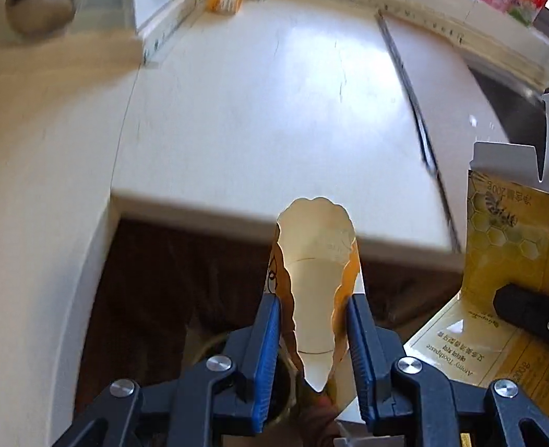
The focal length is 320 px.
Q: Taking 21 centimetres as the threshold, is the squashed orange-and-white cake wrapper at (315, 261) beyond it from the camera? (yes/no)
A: No
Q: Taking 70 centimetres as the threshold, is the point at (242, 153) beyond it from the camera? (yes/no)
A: No
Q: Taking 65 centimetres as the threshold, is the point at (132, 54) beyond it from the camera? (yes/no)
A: No
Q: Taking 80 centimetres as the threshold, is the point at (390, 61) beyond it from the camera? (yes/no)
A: No
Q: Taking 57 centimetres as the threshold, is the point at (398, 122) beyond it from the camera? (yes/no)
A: No
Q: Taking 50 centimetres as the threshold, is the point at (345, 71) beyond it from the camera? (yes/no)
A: No
